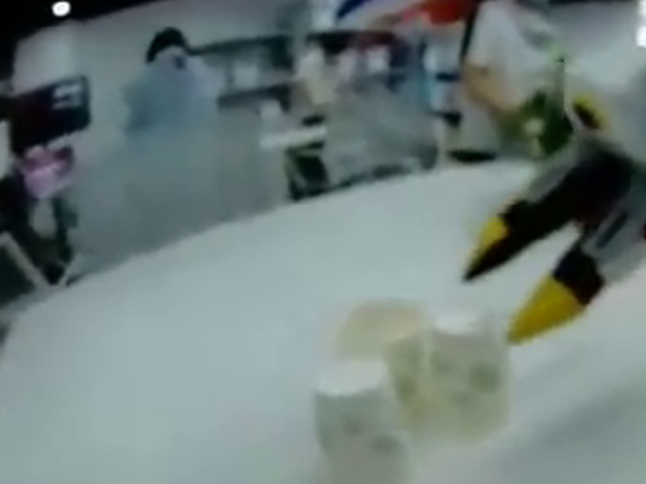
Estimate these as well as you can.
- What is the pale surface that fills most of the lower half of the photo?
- It appears to be a white tabletop with a curved edge.
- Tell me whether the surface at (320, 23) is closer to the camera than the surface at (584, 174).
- no
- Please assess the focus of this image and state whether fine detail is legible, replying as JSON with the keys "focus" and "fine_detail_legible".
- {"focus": "blurry", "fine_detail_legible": false}
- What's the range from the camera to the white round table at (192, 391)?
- 0.460 meters
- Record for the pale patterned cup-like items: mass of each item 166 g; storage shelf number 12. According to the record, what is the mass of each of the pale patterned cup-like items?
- 166 g
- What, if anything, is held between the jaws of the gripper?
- The gripper's jaws are open and nothing is held between them.
